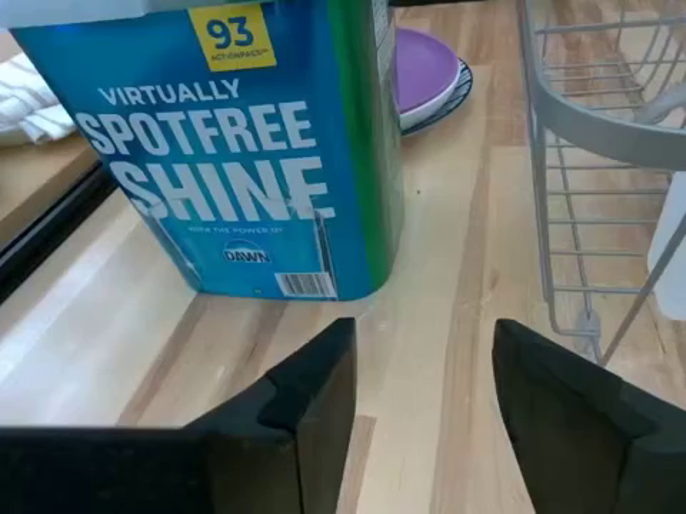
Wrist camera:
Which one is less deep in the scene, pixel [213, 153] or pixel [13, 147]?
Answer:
Looking at pixel [213, 153] and pixel [13, 147], what sits nearer the lens is pixel [213, 153].
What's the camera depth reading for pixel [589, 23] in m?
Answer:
From where the picture was taken, pixel [589, 23] is about 0.524 m away.
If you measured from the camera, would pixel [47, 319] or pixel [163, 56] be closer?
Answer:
Measured from the camera, the closer of pixel [47, 319] and pixel [163, 56] is pixel [163, 56].
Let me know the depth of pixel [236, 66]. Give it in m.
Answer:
The photo places pixel [236, 66] at a depth of 0.175 m.
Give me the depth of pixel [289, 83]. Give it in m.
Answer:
The camera sees pixel [289, 83] at a depth of 0.178 m.
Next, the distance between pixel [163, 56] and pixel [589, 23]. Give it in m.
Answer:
A string stretched from pixel [163, 56] to pixel [589, 23] would measure 0.535 m.
